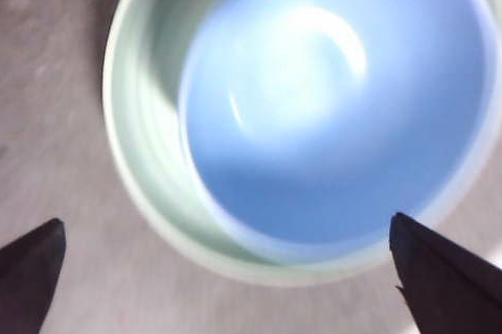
1. to reach the green plate seen at column 150, row 94 do the jaws go right?
Nope
2. Current distance from fingertips to the blue bowl seen at column 336, row 84 (inches)? Digits only.
5.3
3. What depth would a depth sensor at the camera report for the green plate seen at column 150, row 94 (inches)? Digits only.
8.5
